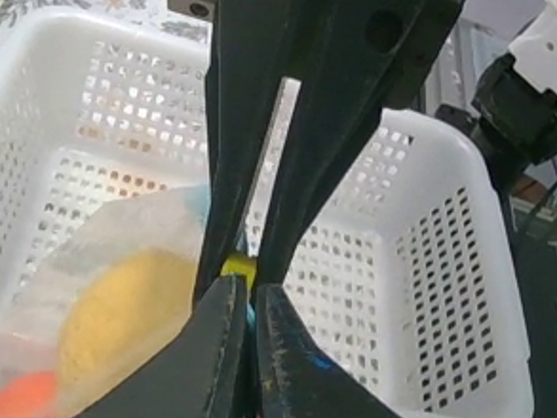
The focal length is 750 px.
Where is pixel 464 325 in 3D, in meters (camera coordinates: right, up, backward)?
(0.122, -0.077, -0.494)

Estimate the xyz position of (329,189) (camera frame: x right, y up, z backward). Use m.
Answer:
(0.013, 0.005, -0.192)

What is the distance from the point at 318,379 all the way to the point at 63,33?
465 millimetres

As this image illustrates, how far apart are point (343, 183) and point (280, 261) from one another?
420mm

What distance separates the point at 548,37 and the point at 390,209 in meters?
0.18

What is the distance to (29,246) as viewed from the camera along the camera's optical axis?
0.49 meters

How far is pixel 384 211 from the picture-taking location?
0.60 metres

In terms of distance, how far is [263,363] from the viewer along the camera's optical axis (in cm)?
9.8

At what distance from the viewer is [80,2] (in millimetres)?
692

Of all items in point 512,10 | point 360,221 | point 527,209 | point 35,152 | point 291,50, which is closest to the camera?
point 291,50

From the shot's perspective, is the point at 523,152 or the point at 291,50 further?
the point at 523,152

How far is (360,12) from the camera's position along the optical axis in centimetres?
15.6

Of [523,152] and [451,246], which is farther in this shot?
[523,152]

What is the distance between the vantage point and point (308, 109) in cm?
16.5

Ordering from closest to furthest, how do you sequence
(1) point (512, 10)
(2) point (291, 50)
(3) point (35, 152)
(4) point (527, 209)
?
(2) point (291, 50)
(3) point (35, 152)
(4) point (527, 209)
(1) point (512, 10)

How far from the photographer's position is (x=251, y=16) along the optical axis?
0.522 ft

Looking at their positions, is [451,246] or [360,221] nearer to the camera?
[451,246]

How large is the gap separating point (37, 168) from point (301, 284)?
21.0 centimetres

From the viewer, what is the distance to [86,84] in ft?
1.76

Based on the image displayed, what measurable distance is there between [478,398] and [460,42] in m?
0.55

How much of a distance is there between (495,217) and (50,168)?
32.2 centimetres

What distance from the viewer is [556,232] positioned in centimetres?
70.4

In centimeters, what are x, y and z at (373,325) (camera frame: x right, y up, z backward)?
(7.0, -8.7, -55.9)
